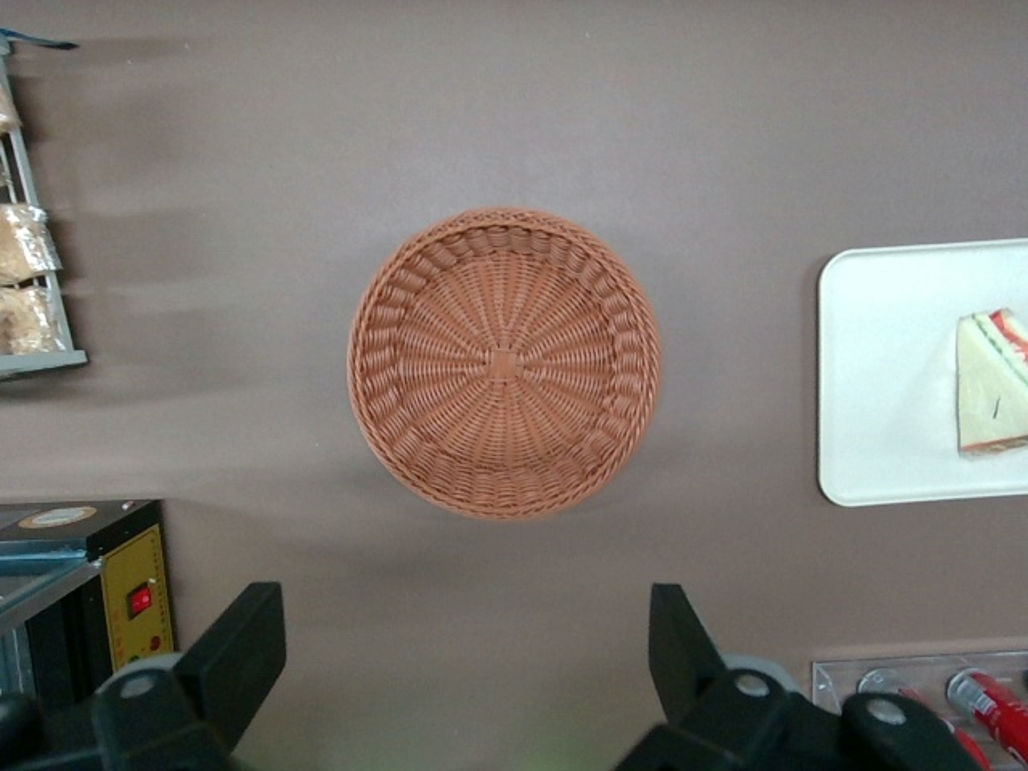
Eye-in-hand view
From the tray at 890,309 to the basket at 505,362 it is 16 inches.
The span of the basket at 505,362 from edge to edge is 11 inches.
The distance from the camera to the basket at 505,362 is 25 inches.
